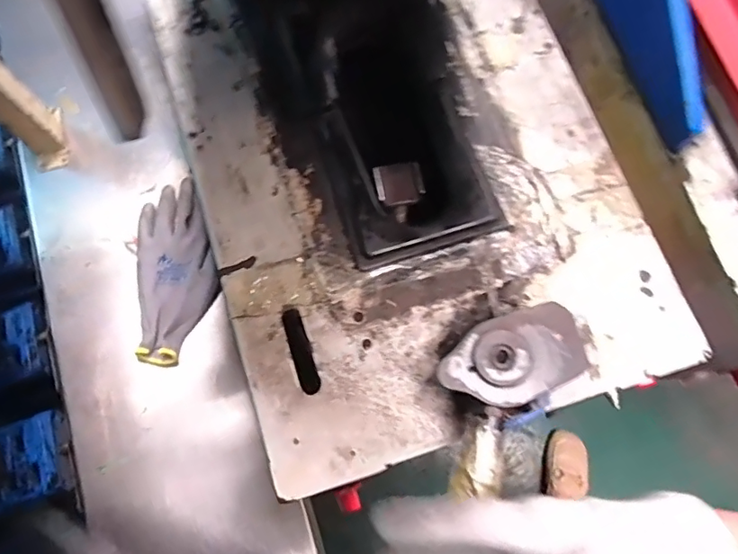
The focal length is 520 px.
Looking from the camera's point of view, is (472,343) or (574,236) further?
(574,236)

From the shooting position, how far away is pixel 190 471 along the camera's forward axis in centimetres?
57.1

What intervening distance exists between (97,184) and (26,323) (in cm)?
19.3

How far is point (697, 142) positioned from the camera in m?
0.519

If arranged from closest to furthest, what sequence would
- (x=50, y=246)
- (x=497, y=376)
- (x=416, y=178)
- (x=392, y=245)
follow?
(x=497, y=376) → (x=392, y=245) → (x=416, y=178) → (x=50, y=246)

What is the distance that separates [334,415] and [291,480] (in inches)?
2.46

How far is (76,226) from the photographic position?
65.2 cm

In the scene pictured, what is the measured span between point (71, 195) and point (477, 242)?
520 mm

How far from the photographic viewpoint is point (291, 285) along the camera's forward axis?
47.7 centimetres

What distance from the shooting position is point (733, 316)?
49.1 centimetres

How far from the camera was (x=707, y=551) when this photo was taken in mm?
270

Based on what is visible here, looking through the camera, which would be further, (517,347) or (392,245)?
(392,245)

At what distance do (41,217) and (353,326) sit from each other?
45.6 cm

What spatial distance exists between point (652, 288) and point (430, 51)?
31.9 centimetres

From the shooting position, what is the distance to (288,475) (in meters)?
0.432

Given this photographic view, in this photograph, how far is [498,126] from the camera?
527mm

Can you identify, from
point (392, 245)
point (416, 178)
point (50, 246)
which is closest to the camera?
point (392, 245)

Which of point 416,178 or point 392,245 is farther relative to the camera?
point 416,178

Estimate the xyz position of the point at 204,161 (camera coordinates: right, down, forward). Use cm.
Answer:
(-16.2, -11.4, 51.2)

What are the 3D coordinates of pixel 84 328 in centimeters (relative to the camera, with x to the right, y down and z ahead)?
(-33.9, 6.2, 61.9)

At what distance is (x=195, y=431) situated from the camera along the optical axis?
0.584m

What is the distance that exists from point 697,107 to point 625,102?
3.78 inches

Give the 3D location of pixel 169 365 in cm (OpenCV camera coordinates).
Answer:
(-23.1, 10.3, 60.3)
